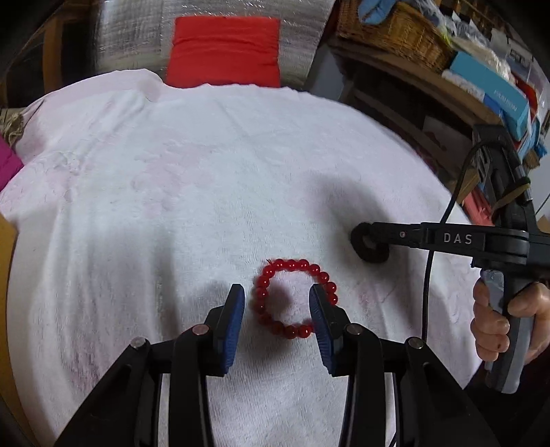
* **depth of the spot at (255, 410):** 97 millimetres
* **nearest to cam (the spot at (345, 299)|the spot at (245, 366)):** the spot at (245, 366)
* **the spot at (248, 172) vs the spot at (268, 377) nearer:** the spot at (268, 377)
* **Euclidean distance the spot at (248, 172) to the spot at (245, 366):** 181 millimetres
